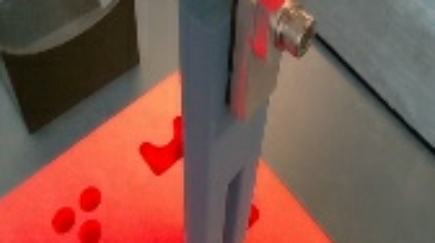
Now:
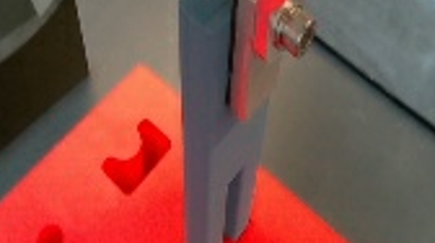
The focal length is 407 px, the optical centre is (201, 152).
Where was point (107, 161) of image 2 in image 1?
[144, 144]
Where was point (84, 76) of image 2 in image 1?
[135, 64]
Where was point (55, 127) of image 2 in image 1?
[105, 108]
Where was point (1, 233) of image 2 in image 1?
[52, 185]
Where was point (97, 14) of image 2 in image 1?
[151, 15]
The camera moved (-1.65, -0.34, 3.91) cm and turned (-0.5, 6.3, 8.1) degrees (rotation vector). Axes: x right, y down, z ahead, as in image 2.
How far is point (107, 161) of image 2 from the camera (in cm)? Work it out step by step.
Match in image 1: (144, 144)
Lens distortion: small
With the camera's turn undone = (144, 144) rotated by (0.5, -6.3, -8.1) degrees = (97, 152)
Parallax in x = 97 - 107 = -10 px
Pixels from centre = 97 - 201 = -104 px
Depth = (focal length * move right - pixels from centre * move ahead) / parallax = (407 * (-1.65) - (-104) * 3.91) / (-10) = (-671.55 - (-406.64)) / (-10) = -264.91 / (-10) = 26.5 cm
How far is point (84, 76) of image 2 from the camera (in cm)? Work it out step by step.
Match in image 1: (135, 64)
Lens distortion: small, but non-square pixels can throw off triangulation
Depth ~ 36.2 cm
